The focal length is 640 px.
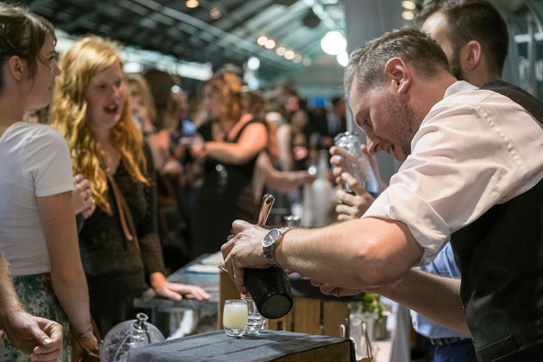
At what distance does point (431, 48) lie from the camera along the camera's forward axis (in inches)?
63.4

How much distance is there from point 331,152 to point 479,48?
0.66 metres

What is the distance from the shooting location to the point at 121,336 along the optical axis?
1.79 meters

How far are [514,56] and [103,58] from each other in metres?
6.51

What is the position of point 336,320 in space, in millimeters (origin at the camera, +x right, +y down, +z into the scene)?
(218, 469, 2162)

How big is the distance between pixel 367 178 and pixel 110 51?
1186 millimetres

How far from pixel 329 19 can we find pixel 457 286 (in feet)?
33.3

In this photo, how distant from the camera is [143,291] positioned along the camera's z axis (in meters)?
2.66

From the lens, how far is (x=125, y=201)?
267 centimetres

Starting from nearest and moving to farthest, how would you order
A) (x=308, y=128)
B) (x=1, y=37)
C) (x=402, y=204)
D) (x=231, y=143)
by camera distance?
(x=402, y=204)
(x=1, y=37)
(x=231, y=143)
(x=308, y=128)

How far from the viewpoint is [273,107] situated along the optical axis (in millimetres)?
9133

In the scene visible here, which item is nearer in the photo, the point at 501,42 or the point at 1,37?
the point at 1,37

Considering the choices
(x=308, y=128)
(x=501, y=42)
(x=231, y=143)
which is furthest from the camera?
(x=308, y=128)

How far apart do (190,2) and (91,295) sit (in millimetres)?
5990

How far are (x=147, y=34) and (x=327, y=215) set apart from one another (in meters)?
7.28

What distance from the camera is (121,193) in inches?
104

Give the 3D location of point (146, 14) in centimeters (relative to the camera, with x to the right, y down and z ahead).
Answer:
(-197, -261, 1011)

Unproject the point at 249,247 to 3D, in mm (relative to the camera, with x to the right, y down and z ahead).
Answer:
(-48, 148, 1433)

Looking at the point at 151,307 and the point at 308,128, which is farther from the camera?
the point at 308,128

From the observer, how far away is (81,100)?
259cm

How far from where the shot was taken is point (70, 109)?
2607 millimetres

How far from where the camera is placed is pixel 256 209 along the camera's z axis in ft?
16.1

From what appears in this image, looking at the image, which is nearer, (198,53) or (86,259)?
(86,259)
